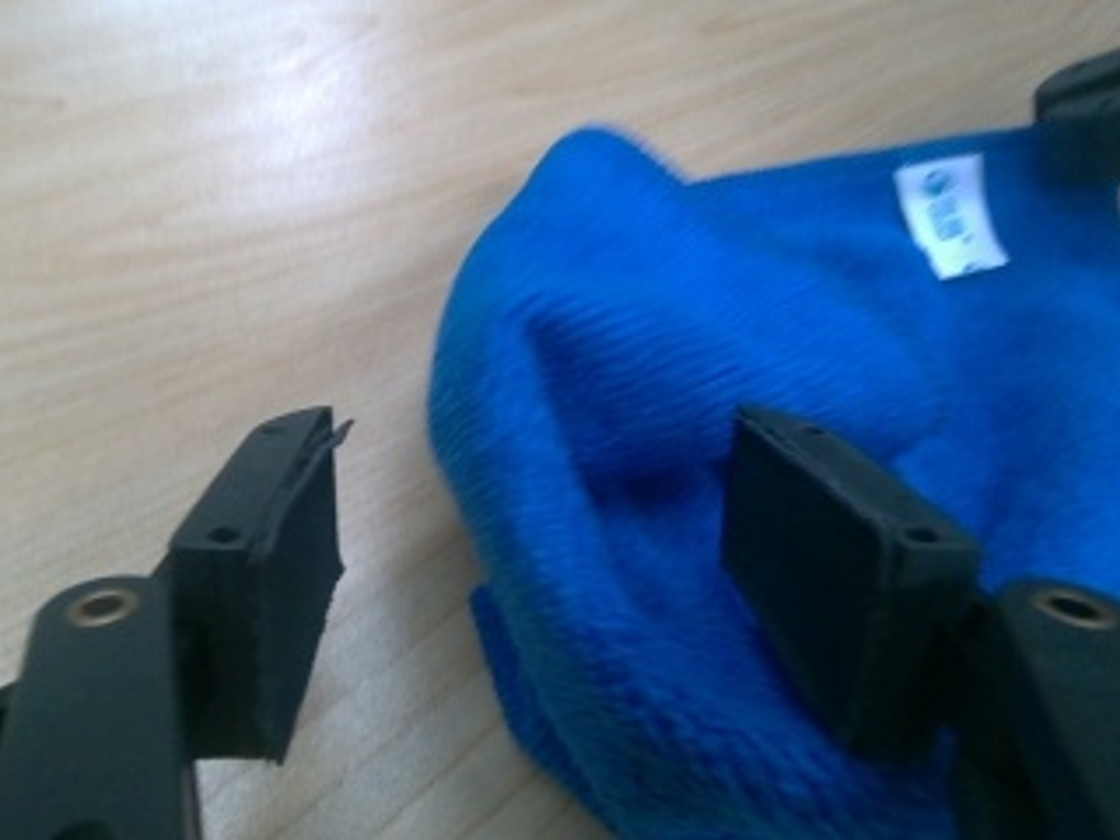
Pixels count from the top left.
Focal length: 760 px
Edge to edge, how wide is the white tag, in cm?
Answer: About 2.2cm.
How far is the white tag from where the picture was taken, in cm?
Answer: About 21.1cm.
